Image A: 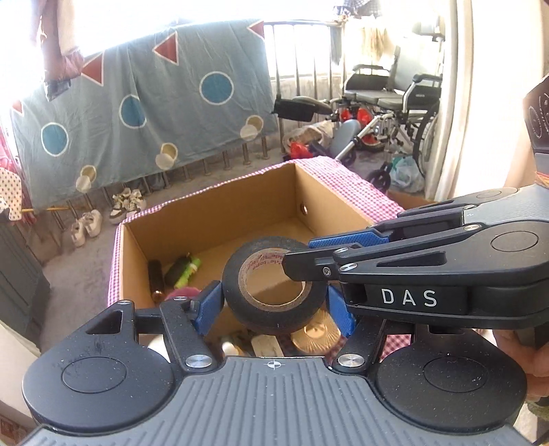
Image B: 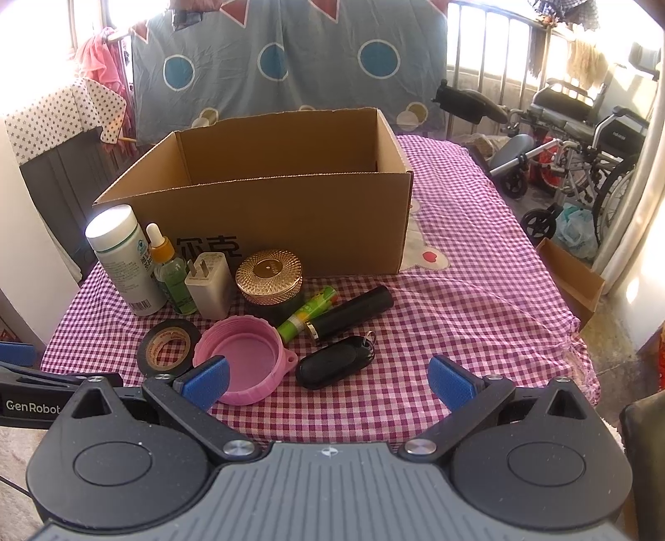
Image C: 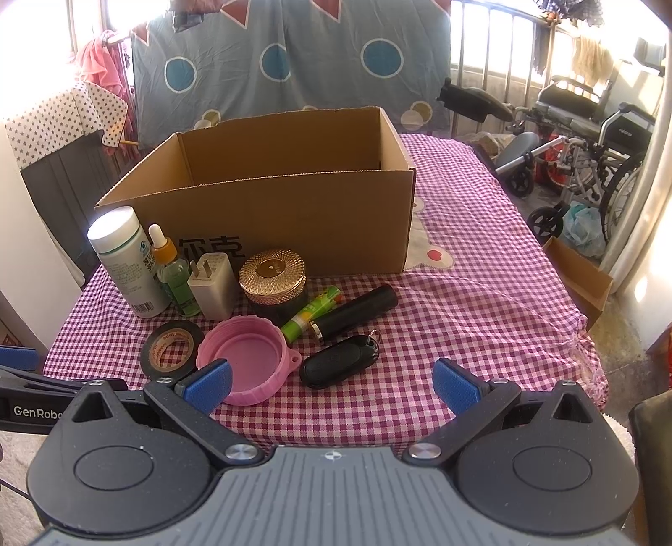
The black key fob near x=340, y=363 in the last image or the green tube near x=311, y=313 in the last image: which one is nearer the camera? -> The black key fob is nearer the lens.
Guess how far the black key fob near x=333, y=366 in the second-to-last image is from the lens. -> Depth: 0.217 meters.
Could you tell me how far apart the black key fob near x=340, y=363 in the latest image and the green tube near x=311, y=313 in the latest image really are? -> Around 0.053 meters.
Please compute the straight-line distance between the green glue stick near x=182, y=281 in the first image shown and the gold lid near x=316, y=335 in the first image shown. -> That's roughly 0.218 meters.
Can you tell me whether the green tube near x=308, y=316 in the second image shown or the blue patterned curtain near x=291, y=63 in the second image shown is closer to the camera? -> It's the green tube.
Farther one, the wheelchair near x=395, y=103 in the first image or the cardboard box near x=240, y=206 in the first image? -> The wheelchair sits farther back.
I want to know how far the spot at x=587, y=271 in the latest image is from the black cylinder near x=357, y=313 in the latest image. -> Approximately 1.014 meters.
